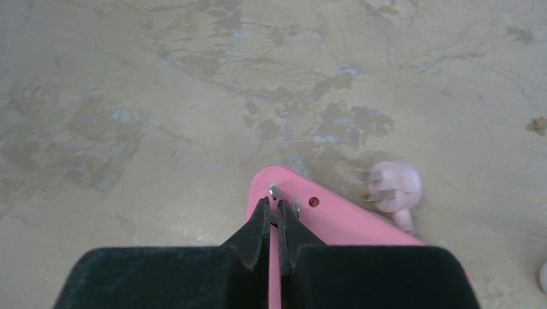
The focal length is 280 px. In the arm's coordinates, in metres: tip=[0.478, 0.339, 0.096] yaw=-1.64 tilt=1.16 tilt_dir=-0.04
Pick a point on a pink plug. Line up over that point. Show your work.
Pink plug: at (395, 189)
Spot straight below the gripper: (282, 224)
Gap right in the image ≈ 0.079 m
Gap up in the image ≈ 0.019 m
Image right, in the arm's axes = (cos(yaw), sin(yaw)) = (cos(-1.64), sin(-1.64)) = (-0.069, -0.998)
Image up, in the arm's axes = (-sin(yaw), cos(yaw)) = (0.998, -0.069)
Move = gap right × image right + gap up × image up = 0.079 × (-0.069, -0.998) + 0.019 × (0.998, -0.069) = (0.014, -0.080) m
Target = tip + move = (0.478, 0.339) + (0.014, -0.080) = (0.492, 0.259) m
Distance to move = √(0.014² + (-0.080)²) = 0.081 m
Lined up before moving (within 0.02 m)? 0.081 ≥ 0.02, so no
